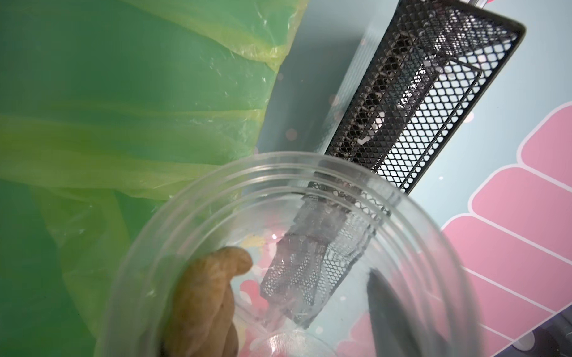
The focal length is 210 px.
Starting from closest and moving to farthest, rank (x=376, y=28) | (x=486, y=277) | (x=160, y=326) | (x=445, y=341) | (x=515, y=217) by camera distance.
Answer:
(x=160, y=326) → (x=445, y=341) → (x=376, y=28) → (x=515, y=217) → (x=486, y=277)

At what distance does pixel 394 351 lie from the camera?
0.264 ft

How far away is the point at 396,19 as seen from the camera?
161mm

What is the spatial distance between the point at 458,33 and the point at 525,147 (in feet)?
1.09

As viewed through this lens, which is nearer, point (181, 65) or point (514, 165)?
point (181, 65)

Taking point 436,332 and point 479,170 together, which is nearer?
point 436,332

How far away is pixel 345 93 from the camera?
1.166ft

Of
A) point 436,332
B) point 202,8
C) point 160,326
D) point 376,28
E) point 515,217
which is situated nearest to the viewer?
point 160,326

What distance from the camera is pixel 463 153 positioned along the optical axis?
0.36 metres

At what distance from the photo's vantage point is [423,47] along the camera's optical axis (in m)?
0.16

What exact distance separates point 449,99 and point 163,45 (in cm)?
20.5

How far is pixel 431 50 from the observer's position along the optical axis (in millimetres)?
159

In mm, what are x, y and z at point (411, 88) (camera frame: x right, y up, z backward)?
(105, 70, -172)

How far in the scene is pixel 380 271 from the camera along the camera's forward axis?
109 mm

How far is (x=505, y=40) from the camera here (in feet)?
0.46

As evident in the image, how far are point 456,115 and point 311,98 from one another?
238 millimetres

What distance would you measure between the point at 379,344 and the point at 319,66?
0.35 m

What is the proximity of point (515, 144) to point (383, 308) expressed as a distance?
442 millimetres

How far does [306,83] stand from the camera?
0.36 m

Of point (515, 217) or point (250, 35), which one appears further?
point (515, 217)

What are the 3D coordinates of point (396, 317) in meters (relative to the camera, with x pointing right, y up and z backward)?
(0.038, -0.044, -0.073)

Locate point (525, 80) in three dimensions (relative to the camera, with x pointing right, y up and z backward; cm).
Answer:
(35.6, 13.6, -30.7)

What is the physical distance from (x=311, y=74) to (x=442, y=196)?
32.9cm
